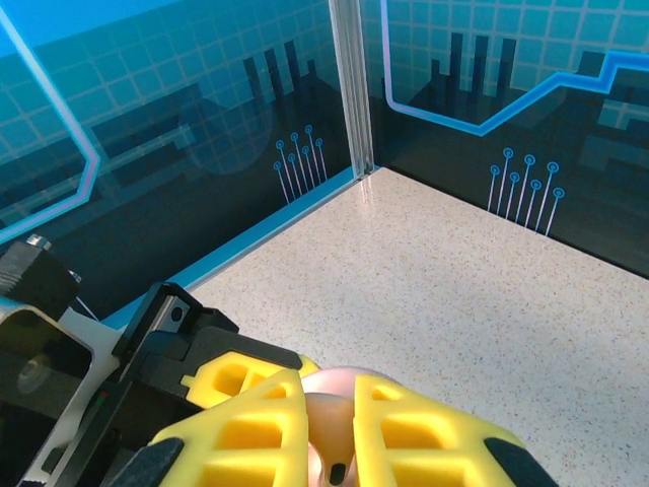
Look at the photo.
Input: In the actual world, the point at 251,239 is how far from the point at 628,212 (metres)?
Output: 0.629m
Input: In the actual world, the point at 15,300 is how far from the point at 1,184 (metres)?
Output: 0.569m
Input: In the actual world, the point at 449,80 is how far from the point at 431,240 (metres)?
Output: 0.273m
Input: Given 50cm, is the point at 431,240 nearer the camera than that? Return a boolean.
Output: false
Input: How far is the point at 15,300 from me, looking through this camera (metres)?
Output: 0.097m
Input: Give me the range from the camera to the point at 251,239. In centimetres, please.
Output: 80.5cm
